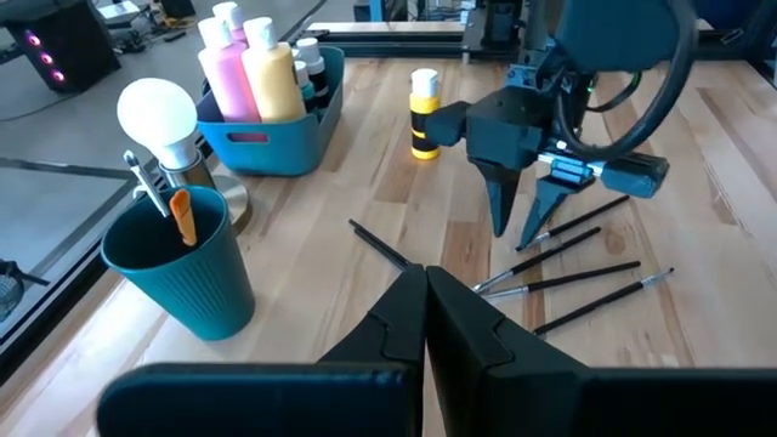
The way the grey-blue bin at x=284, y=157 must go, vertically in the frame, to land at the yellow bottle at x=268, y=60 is up.
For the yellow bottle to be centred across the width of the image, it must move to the right.
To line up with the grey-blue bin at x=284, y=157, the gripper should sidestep left.
